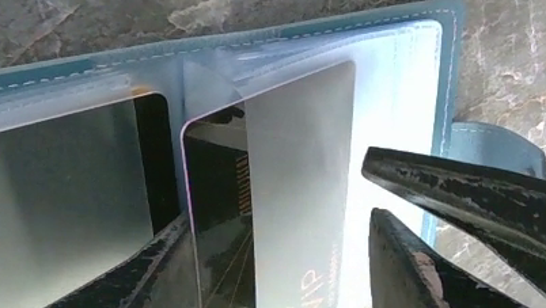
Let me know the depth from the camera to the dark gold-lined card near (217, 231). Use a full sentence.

The camera is 5.4 inches from the dark gold-lined card near (217, 231).

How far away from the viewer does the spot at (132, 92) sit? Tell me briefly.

About 5.0 inches.

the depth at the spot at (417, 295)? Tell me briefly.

Maybe 3.6 inches.

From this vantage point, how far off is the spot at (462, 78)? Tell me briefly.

Somewhere near 7.1 inches.

